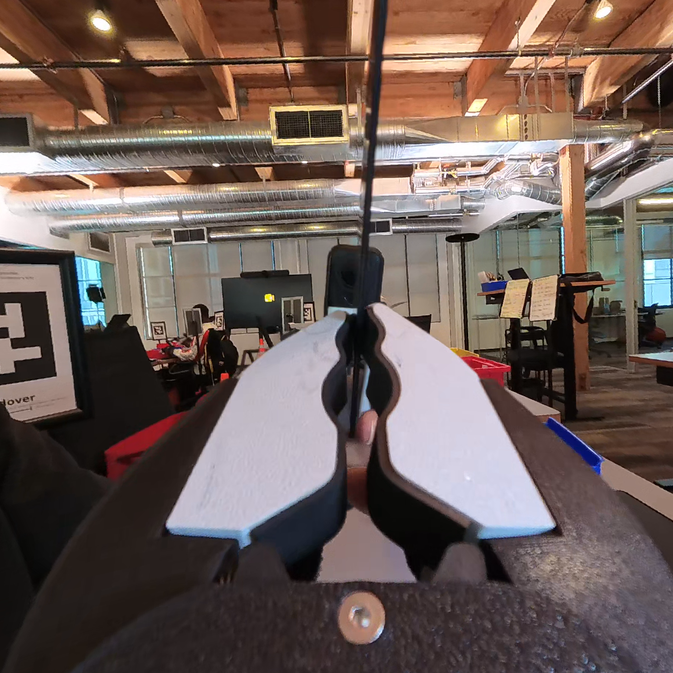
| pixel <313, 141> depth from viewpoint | 12 ft. |
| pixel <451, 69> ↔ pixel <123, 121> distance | 11 ft. |
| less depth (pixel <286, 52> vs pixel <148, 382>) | Pixel <148, 382>. |
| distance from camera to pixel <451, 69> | 13 ft. |
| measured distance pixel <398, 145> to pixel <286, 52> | 4 ft. |
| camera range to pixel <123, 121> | 14 ft. |
